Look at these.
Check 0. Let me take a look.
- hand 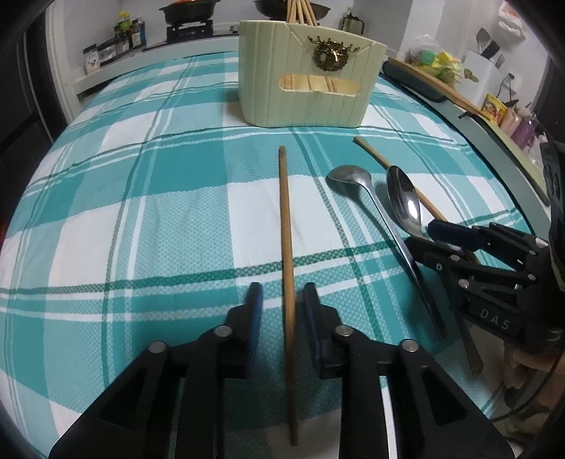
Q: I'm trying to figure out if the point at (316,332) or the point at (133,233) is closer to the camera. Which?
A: the point at (316,332)
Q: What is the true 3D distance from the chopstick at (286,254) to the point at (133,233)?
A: approximately 11.6 cm
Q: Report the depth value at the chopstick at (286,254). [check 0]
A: approximately 14.0 cm
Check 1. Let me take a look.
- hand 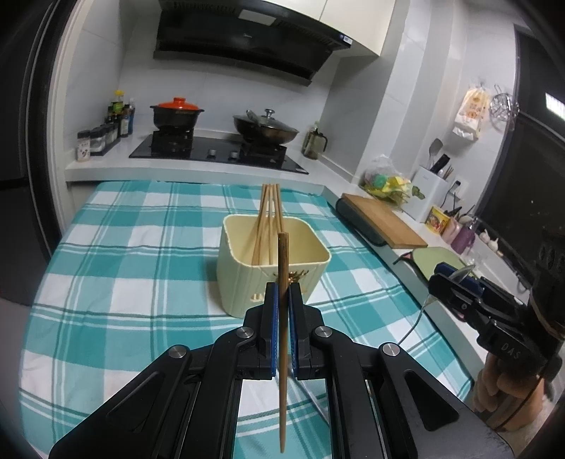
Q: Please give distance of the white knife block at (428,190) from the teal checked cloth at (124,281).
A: approximately 112.2 cm
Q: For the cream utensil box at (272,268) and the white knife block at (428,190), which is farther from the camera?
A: the white knife block
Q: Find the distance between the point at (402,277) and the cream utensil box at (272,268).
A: approximately 42.7 cm
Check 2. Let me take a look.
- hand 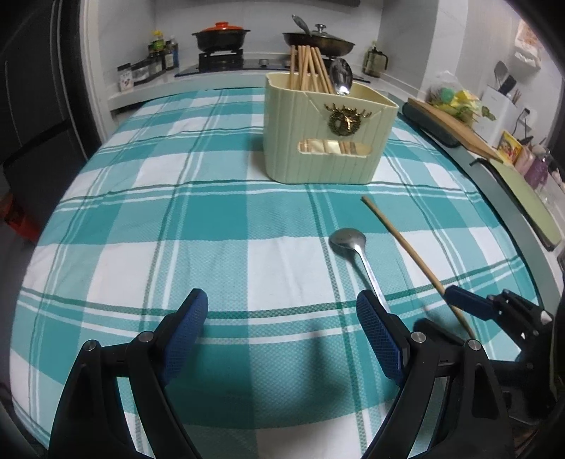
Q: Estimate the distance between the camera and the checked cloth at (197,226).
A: approximately 22.2 cm
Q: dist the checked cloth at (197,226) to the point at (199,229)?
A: approximately 0.4 cm
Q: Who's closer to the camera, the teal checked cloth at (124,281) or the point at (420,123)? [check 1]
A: the teal checked cloth at (124,281)
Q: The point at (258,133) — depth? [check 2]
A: approximately 36.7 cm
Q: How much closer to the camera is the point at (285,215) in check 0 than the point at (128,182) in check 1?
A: 41.1 cm
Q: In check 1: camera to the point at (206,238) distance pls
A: approximately 48.0 cm
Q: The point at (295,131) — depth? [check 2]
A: approximately 21.9 cm
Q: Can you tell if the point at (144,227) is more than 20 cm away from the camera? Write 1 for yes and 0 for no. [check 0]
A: 0
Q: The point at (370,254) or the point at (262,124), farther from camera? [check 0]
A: the point at (262,124)
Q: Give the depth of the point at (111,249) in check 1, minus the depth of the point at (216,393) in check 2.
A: 23.1 cm
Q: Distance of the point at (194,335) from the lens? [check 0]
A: approximately 10.7 cm
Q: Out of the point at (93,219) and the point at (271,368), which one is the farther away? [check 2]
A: the point at (93,219)
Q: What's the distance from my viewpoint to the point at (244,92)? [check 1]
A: approximately 102.2 cm
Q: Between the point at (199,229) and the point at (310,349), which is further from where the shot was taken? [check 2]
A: the point at (199,229)
